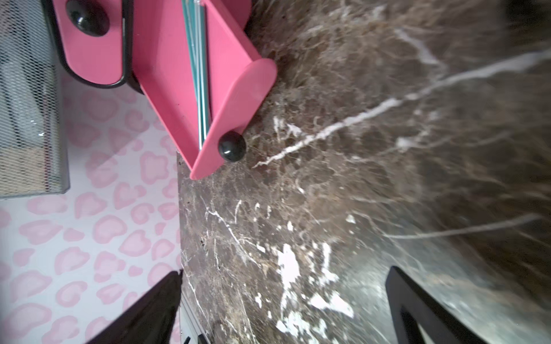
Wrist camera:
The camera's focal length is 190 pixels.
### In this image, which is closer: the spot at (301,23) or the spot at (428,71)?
spot at (428,71)

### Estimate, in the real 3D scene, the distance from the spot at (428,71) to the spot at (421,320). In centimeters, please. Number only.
11.6

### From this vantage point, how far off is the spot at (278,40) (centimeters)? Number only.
20.5

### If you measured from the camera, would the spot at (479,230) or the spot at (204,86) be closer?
spot at (479,230)

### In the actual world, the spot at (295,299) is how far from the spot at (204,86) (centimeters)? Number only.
24.1

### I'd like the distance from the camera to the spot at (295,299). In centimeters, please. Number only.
20.6

